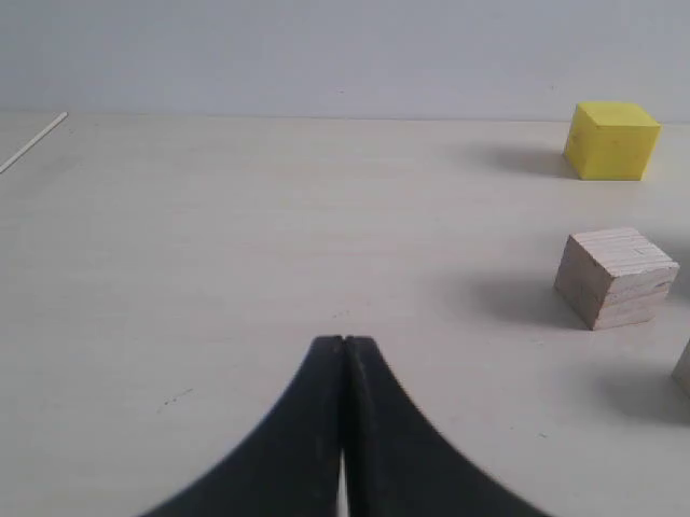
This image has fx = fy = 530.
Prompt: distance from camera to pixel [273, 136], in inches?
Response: 24.6

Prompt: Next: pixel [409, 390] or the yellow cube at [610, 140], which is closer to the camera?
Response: pixel [409, 390]

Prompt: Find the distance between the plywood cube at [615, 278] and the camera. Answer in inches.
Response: 13.4

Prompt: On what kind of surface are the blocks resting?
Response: A flat, pale, light-brown surface

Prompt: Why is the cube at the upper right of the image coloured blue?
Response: The cube at the upper right is yellow, not blue.

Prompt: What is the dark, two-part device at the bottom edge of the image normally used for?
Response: Gripping and lifting objects

